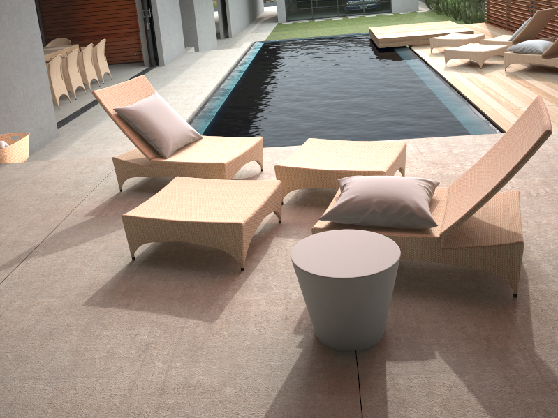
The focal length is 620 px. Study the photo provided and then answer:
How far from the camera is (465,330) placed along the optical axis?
2844 millimetres

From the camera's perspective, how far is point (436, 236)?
307cm

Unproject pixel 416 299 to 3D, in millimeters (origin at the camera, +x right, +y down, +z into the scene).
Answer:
(665, 434, 3107)

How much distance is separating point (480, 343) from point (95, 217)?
111 inches

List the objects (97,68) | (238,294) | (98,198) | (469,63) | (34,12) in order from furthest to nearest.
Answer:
(97,68), (469,63), (34,12), (98,198), (238,294)

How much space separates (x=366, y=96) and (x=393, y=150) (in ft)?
15.4

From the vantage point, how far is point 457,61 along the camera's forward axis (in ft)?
36.3

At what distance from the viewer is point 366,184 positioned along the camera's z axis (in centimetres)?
335

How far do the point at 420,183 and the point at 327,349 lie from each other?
44.2 inches

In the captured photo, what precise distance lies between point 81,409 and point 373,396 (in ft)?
3.77

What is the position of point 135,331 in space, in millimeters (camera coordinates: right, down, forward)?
(-688, 585, 3016)

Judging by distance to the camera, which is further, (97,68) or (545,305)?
(97,68)

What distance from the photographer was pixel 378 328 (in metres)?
2.75

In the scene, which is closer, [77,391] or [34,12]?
[77,391]

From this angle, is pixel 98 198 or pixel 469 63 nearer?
pixel 98 198

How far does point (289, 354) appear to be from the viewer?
109 inches

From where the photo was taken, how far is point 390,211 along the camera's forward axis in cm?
317

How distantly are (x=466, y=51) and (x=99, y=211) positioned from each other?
7739 millimetres

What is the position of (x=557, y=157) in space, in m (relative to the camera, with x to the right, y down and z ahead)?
(2.15, -0.41, 4.88)

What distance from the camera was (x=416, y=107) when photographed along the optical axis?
8.09m

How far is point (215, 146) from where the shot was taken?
497cm

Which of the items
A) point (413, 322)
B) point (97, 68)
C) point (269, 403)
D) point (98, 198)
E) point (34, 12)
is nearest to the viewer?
point (269, 403)

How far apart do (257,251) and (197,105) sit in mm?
6030
